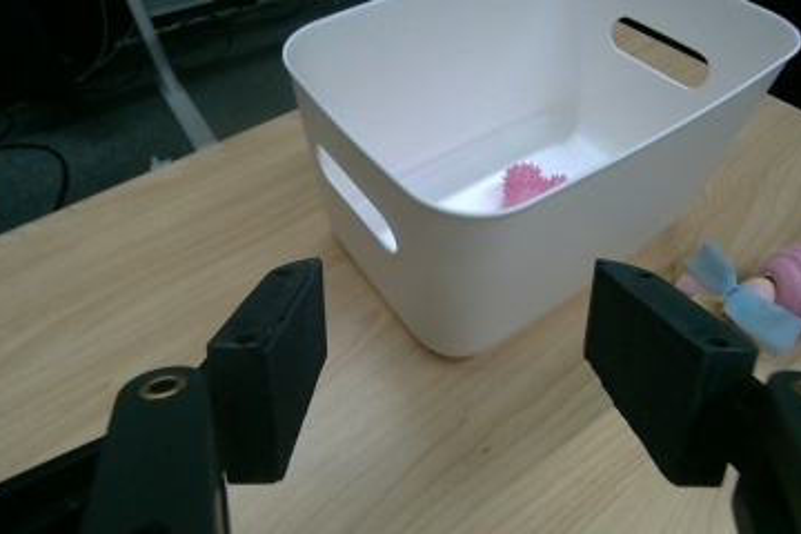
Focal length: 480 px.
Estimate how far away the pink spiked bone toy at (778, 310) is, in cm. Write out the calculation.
True size ≈ 6.4 cm
Edge pixels: (778, 354), (780, 252)
Size in pixels = √((780 - 778)² + (354 - 252)²) = 102 px
Depth = focal length · true size / size in pixels = 480 · 6.4 / 102 = 30.1 cm
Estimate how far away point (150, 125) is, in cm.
146.8
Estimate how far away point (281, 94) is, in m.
1.60
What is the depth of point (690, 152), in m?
0.26
